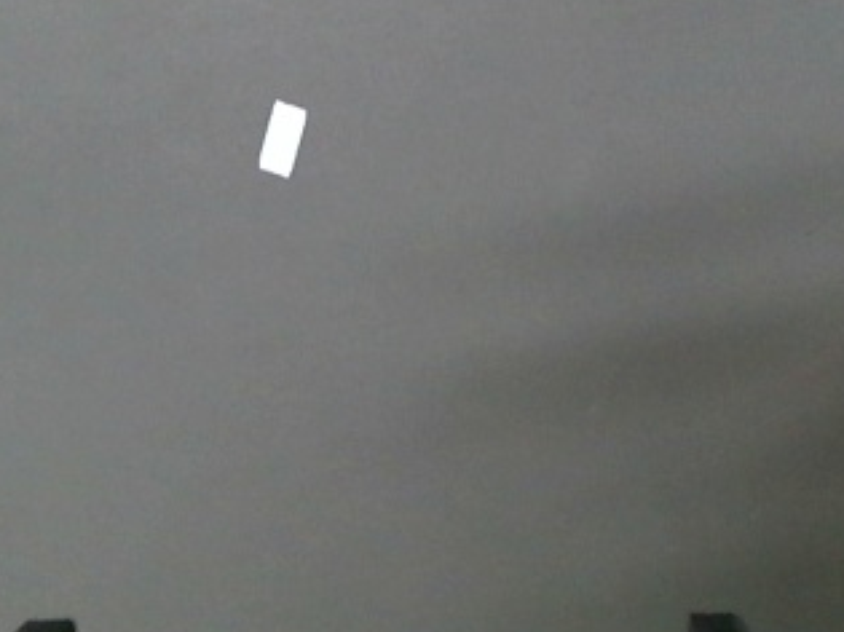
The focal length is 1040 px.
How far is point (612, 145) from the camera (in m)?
0.559
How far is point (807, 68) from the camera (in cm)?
55.1
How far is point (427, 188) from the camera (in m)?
0.563
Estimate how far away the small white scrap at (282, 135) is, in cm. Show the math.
Physical size ≈ 3.9 cm
Opposite edges: (272, 175), (291, 106)
Apparent size = √((291 − 272)² + (175 − 106)²) = 72 px
Depth = focal length × physical size / apparent size = 1040 × 3.9 / 72 = 56.3 cm
